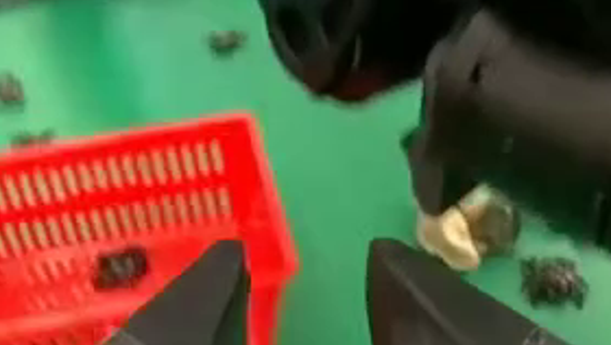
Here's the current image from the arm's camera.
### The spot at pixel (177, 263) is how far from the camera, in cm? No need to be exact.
33 cm.

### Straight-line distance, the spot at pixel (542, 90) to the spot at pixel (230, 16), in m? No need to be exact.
0.44 m.

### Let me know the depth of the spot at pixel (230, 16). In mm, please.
566 mm.

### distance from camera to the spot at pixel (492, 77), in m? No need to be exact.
0.17 m.

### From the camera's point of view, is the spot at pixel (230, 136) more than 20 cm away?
Yes.

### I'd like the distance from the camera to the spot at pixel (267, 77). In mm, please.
479 mm.

